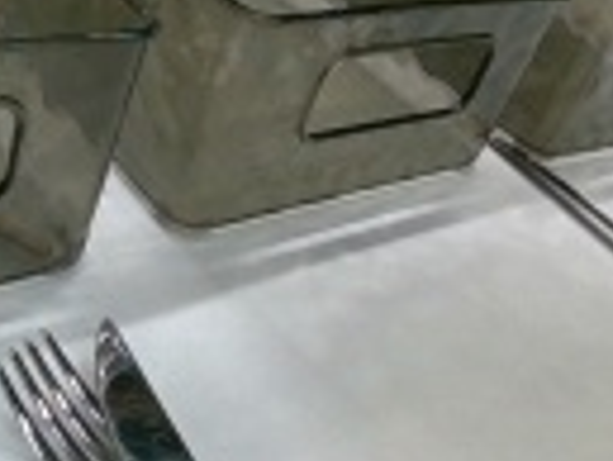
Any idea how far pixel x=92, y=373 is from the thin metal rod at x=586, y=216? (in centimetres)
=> 22.4 cm
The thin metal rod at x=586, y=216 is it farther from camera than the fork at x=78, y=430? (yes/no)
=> Yes
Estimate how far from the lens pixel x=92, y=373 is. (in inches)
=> 10.0 in
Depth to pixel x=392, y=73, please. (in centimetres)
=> 36.5 cm
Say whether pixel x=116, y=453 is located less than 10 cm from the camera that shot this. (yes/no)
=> No
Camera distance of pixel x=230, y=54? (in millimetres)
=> 271 mm
